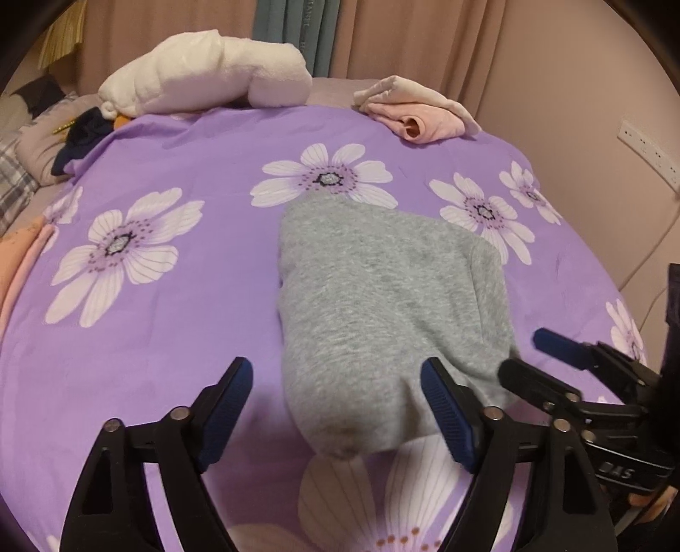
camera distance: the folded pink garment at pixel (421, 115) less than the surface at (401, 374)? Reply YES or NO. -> NO.
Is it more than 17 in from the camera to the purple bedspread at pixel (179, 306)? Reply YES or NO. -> NO.
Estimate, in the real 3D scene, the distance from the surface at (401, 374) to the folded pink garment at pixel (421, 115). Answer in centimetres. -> 54.8
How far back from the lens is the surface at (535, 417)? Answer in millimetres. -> 183
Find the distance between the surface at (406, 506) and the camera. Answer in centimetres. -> 13.5
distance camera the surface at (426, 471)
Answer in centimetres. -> 15.3
